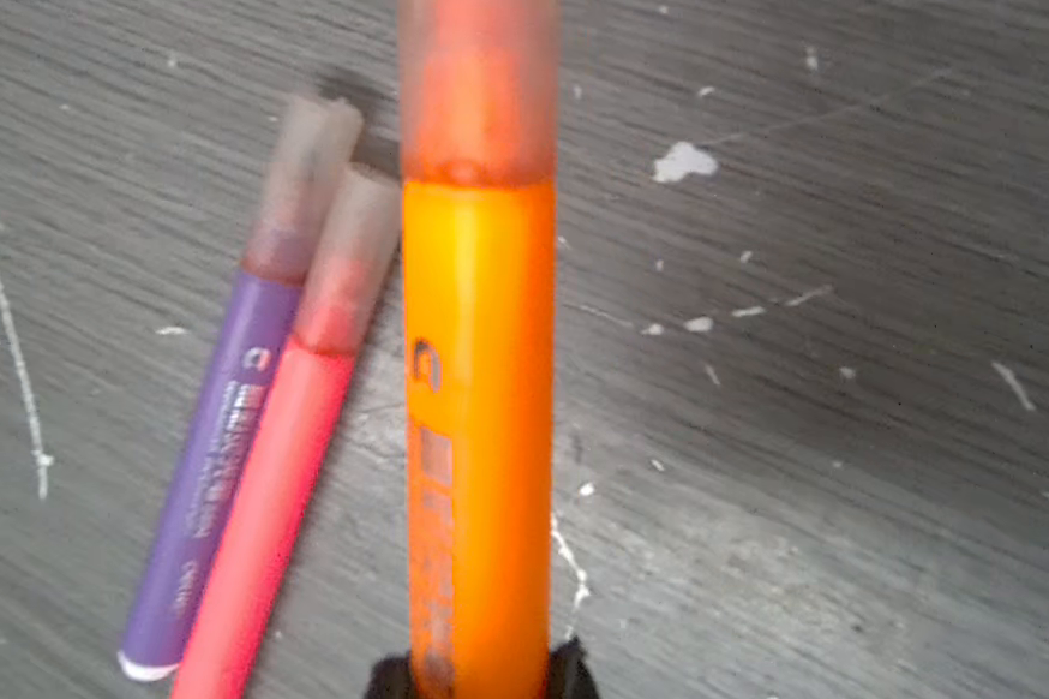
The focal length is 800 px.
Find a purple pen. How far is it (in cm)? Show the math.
Pixel: (208, 460)
Opposite edges: (133, 679), (330, 101)
Size in the image = √((330 - 133)² + (679 - 101)²) = 611 px
Physical size ≈ 13.1 cm
Depth = focal length · physical size / size in the image = 800 · 13.1 / 611 = 17.2 cm
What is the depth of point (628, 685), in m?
0.161
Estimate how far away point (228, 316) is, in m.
0.169
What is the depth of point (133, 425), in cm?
19.7
